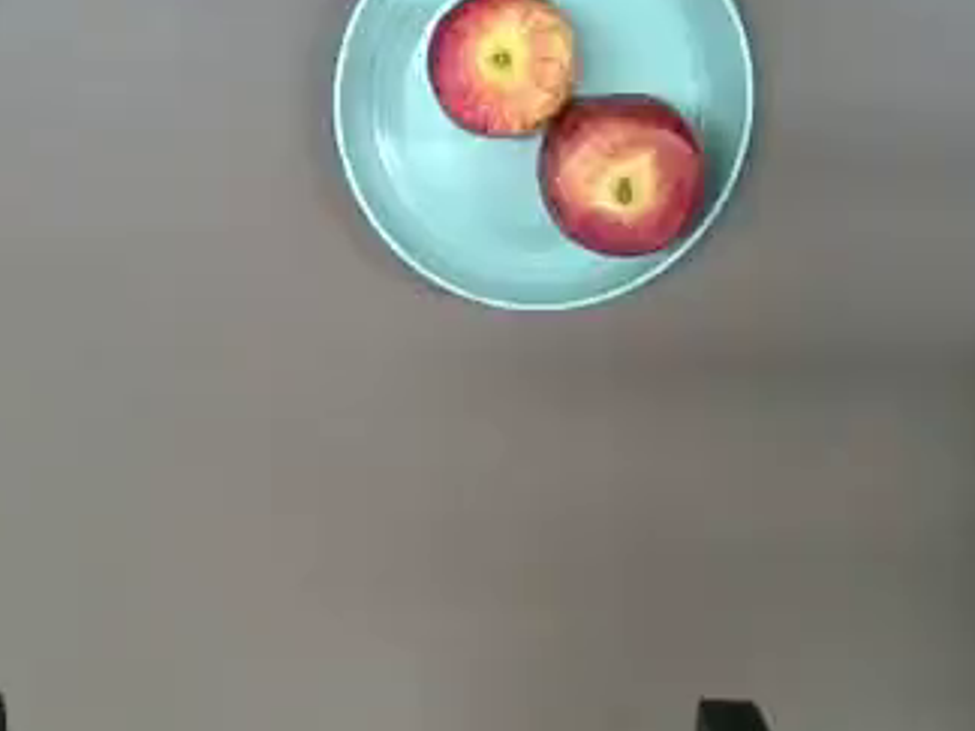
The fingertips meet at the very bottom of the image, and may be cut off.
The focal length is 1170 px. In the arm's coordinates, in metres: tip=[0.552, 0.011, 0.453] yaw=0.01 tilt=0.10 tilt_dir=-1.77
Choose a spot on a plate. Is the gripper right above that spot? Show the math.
Plate: pixel (407, 218)
Where the gripper would land: (437, 240)
Error right in the image ≈ -0.015 m
Error up in the image ≈ 0.012 m
Image right, in the arm's axes = (cos(yaw), sin(yaw)) = (cos(0.01), sin(0.01)) = (1.000, 0.010)
Image up, in the arm's axes = (-sin(yaw), cos(yaw)) = (-0.010, 1.000)
Move = error right × image right + error up × image up = -0.015 × (1.000, 0.010) + 0.012 × (-0.010, 1.000) = (-0.015, 0.012) m
Goal = tip + move = (0.552, 0.011) + (-0.015, 0.012) = (0.537, 0.023) m
Length of the move = √((-0.015)² + 0.012²) = 0.019 m
Lined up (within 0.02 m)? 0.019 < 0.02, so yes
